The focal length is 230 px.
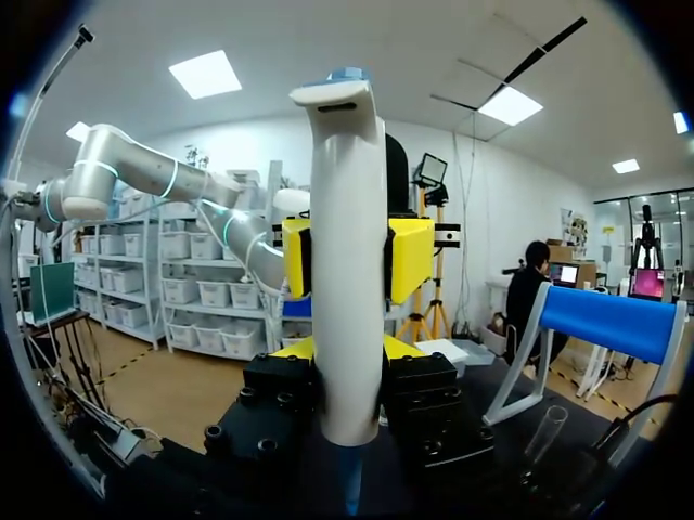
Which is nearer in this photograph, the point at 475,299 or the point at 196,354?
the point at 196,354

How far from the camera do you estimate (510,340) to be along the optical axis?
4.191 ft

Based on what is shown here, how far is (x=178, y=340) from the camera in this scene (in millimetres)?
1617

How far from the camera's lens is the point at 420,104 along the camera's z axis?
1.99 metres

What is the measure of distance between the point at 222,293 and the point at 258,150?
156.8 centimetres

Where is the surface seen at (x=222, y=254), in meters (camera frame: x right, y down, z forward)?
(-1.183, 0.004, 1.872)

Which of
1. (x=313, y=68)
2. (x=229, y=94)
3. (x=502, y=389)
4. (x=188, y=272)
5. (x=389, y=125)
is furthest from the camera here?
(x=389, y=125)

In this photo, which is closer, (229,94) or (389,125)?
(229,94)

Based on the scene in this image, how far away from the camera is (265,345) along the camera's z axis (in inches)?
75.31

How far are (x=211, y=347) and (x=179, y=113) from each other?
2.60 m

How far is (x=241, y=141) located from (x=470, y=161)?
280.5 centimetres

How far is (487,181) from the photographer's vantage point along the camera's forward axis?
2.53 metres

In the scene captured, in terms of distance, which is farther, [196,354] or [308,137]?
[308,137]

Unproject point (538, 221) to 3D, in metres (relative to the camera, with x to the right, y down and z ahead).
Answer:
(2.884, -0.495, 2.639)

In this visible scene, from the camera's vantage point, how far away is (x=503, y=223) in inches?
100.82

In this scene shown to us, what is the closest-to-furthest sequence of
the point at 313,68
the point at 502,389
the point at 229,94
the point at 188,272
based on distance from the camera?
the point at 502,389, the point at 313,68, the point at 229,94, the point at 188,272

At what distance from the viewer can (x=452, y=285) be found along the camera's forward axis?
8.071ft

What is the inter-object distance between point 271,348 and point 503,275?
7.750ft

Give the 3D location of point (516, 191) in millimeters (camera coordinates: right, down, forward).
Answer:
(2383, -901, 2586)

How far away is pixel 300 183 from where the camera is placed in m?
2.27

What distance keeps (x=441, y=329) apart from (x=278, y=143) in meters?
2.79

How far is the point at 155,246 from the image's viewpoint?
1.85 metres

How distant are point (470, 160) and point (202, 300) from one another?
3374 mm
